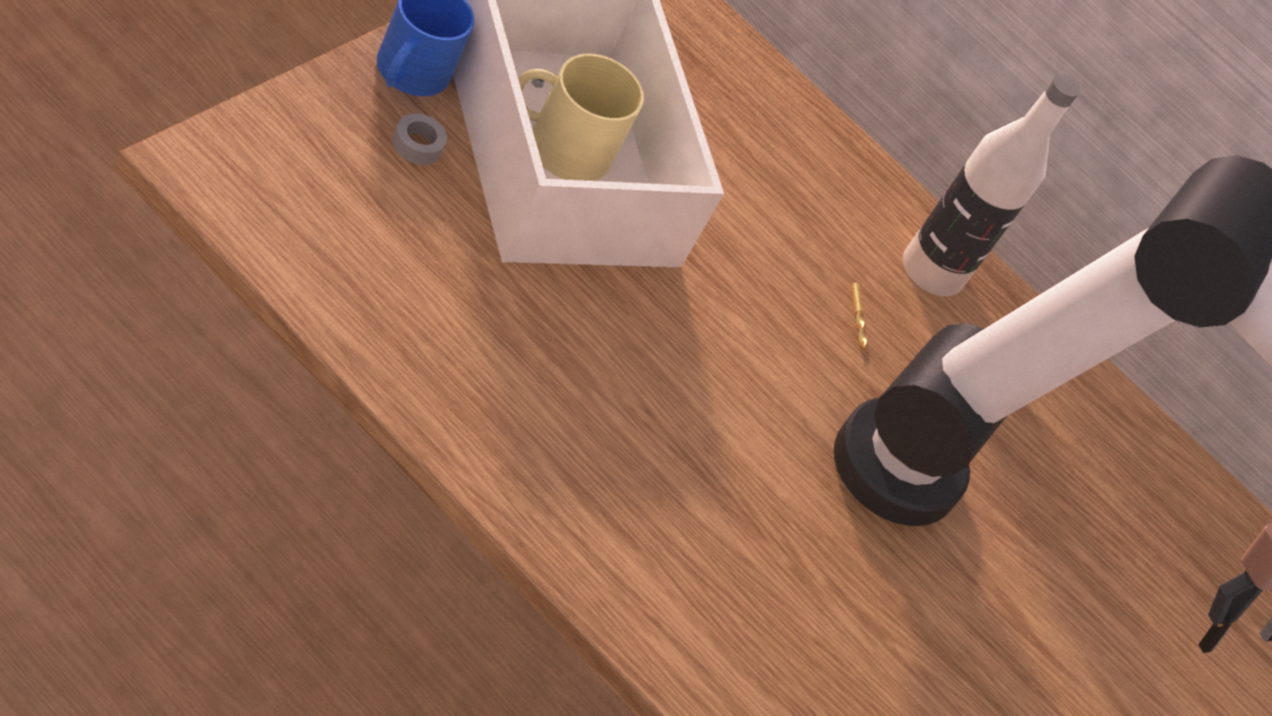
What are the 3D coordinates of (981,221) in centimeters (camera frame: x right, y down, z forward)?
(36.3, -14.4, 238.9)

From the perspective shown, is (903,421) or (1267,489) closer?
(903,421)

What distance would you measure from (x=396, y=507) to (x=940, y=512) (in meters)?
0.958

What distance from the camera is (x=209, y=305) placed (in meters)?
3.080

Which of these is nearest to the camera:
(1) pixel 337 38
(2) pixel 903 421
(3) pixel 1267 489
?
(2) pixel 903 421

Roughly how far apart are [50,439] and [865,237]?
1082 mm

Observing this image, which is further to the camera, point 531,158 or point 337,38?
point 337,38

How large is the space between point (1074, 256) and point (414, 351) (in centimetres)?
100.8

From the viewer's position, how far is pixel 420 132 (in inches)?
92.44

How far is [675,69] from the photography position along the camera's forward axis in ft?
7.767

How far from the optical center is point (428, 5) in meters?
2.388

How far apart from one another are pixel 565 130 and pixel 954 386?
0.491 metres

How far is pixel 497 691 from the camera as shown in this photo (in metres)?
2.878

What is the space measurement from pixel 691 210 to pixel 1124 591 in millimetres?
587

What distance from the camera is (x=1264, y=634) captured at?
7.177 feet

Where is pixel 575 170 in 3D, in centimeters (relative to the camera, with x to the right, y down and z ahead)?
(-6.3, -19.5, 237.0)

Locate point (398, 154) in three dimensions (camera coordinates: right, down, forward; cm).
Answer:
(-24.3, -20.8, 232.4)

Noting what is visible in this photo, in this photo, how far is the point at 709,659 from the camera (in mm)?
2085

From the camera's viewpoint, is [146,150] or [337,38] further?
[337,38]

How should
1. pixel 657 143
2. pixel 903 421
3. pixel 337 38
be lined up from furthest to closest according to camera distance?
pixel 337 38, pixel 657 143, pixel 903 421

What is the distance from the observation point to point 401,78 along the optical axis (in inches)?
92.77

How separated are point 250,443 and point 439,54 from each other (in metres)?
0.818

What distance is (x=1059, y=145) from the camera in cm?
277.2
